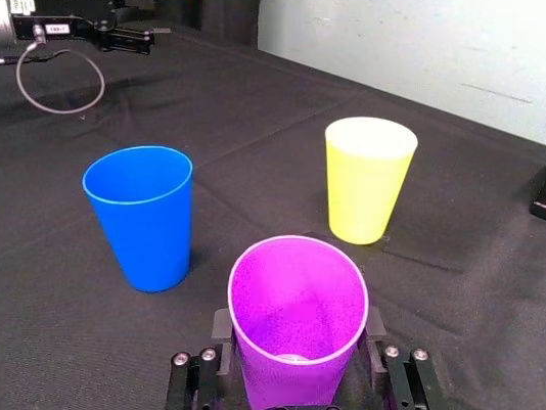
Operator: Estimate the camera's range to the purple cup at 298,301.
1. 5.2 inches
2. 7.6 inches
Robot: 2
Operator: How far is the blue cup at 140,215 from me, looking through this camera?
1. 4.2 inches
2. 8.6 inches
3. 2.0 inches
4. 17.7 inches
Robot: 2
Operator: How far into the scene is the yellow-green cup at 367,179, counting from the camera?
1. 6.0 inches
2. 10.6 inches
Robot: 2
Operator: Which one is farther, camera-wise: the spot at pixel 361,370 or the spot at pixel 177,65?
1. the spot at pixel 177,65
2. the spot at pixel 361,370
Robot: 1
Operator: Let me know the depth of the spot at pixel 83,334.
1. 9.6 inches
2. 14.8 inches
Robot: 1
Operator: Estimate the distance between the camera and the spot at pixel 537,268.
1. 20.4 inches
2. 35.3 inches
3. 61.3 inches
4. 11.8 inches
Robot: 4
